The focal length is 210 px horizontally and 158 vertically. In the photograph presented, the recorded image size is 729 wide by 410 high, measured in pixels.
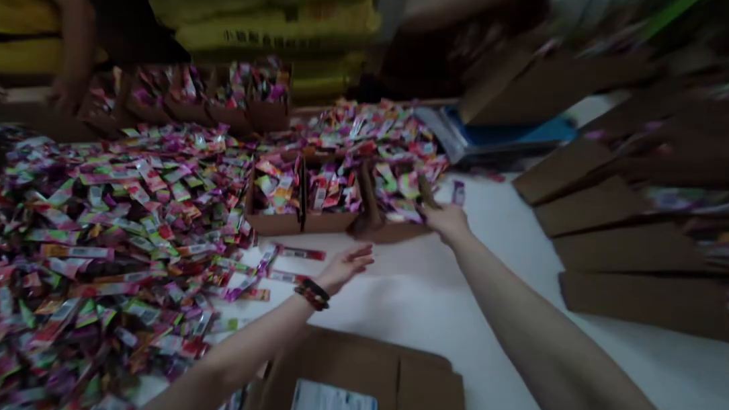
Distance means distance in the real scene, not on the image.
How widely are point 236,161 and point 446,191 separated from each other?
611mm

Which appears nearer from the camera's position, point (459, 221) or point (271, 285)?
point (459, 221)

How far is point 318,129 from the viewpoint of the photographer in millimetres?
745

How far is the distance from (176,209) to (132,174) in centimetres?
14.4

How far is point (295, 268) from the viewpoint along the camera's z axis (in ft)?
1.579

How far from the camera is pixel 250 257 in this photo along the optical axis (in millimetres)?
462

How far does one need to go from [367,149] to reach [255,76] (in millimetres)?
402

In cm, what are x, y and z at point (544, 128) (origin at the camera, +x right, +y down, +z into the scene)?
(45.5, -27.0, 80.2)

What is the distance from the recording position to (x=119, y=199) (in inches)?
11.81

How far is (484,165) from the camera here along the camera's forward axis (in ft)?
2.595

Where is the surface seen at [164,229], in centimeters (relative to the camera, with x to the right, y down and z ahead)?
(-42.8, 6.9, 34.4)

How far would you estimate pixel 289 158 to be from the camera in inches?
17.90

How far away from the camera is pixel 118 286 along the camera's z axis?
0.271m

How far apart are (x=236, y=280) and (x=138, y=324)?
0.226 metres

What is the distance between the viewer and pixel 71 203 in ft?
0.850

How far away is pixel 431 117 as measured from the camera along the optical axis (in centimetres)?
77.5

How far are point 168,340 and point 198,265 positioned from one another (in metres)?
0.206

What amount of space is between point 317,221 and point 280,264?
17.2 centimetres

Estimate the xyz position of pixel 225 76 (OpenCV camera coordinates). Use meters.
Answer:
(-0.383, -0.487, 0.527)
